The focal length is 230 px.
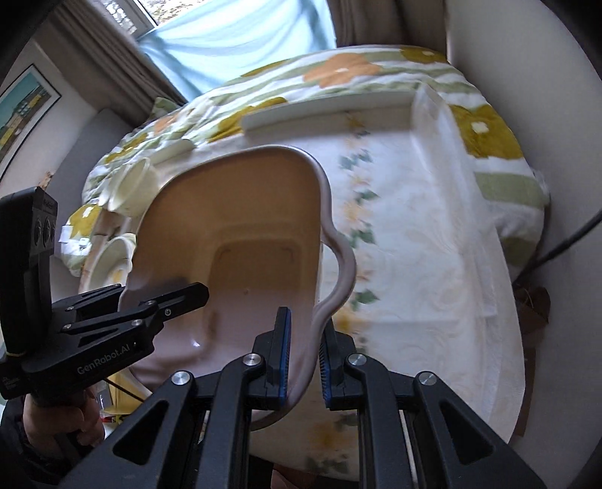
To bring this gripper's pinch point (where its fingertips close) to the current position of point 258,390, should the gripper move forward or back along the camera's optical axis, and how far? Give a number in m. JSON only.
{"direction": "back", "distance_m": 0.064}

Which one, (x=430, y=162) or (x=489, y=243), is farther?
(x=430, y=162)

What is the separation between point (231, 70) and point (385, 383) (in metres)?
1.652

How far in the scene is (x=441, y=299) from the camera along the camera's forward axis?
154 mm

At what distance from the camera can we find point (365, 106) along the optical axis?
24.7 centimetres

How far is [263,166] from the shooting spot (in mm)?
132

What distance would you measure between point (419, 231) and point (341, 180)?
0.095m

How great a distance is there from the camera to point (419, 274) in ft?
0.551

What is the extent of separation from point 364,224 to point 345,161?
0.272 feet

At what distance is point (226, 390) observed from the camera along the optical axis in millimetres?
59

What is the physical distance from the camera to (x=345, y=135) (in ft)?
0.821

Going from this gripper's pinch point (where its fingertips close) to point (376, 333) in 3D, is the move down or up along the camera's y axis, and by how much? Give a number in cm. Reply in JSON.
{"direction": "down", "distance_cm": 2.1}

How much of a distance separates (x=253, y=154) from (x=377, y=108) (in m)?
0.219

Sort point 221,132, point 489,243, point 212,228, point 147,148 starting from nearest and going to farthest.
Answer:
1. point 489,243
2. point 212,228
3. point 221,132
4. point 147,148

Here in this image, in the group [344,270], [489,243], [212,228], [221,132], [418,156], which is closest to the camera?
[344,270]

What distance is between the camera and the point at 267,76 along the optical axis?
78.7cm

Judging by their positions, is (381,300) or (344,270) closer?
(344,270)

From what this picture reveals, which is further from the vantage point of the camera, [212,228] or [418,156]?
[418,156]

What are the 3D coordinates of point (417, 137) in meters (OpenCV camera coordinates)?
(0.132, -0.137, 0.215)

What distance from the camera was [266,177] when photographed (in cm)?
13.8

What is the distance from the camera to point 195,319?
0.535 ft

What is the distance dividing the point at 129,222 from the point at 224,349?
37.5 cm

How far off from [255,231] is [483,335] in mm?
193

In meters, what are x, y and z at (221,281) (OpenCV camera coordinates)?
(-0.063, 0.019, 0.173)

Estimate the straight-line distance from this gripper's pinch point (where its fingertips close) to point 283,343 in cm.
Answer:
4.4

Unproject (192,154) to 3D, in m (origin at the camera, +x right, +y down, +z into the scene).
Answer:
(-0.194, -0.184, 0.350)

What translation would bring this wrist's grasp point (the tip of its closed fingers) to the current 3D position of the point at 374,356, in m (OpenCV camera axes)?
(0.053, 0.036, 0.024)
